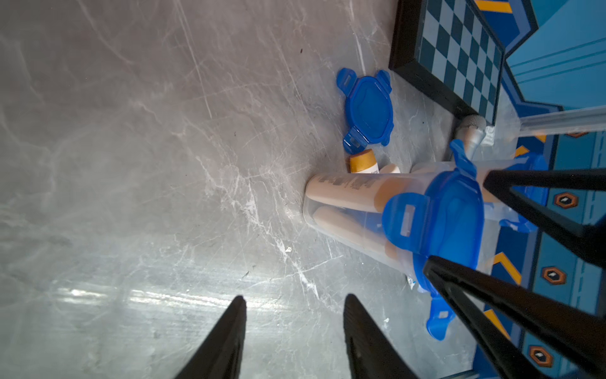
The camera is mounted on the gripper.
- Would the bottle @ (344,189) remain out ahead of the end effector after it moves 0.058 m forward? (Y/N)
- Y
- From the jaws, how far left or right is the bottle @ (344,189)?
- 0.045 m right
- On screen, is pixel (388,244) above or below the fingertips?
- above
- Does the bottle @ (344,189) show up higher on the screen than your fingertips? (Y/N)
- Y
